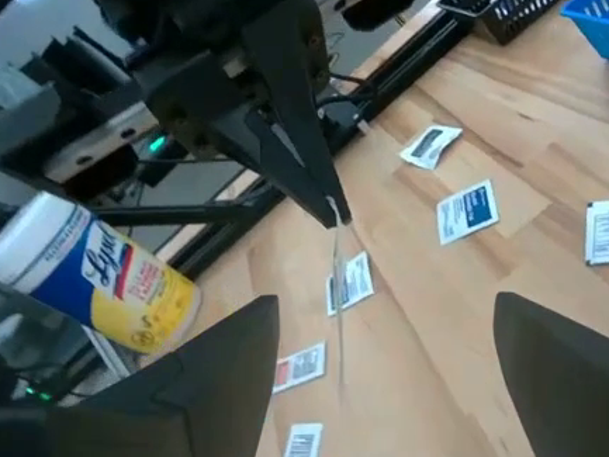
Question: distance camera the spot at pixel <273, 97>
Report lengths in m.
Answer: 0.168 meters or so.

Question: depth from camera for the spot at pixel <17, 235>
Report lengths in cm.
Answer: Approximately 46.9 centimeters.

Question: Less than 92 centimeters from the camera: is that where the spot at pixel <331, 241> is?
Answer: Yes.

